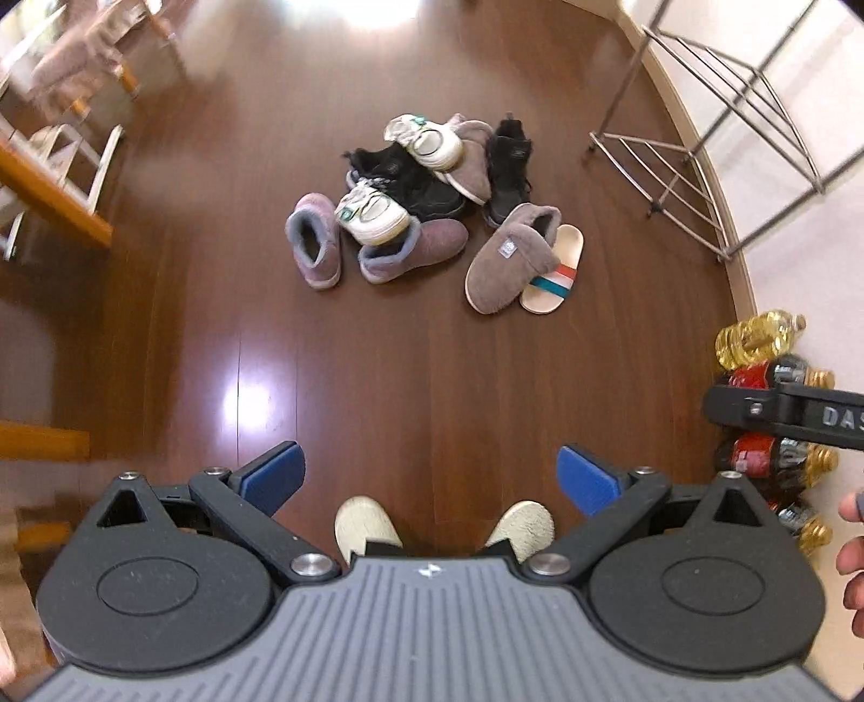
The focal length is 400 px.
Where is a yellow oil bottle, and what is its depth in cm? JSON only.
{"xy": [763, 337], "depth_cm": 67.8}
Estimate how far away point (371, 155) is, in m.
0.80
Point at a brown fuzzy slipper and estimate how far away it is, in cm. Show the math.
Position in the image: (517, 254)
Opposite edges: (491, 238), (536, 276)
Span in pixels = √((536 - 491)² + (276 - 238)²) = 59 px
Actual span ≈ 11.9 cm
Depth = focal length · actual span / span in pixels = 400 · 11.9 / 59 = 80.7 cm
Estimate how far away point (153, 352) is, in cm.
81.4
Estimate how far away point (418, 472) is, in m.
0.78
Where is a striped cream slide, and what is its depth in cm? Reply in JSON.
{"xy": [547, 291], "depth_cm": 82.9}
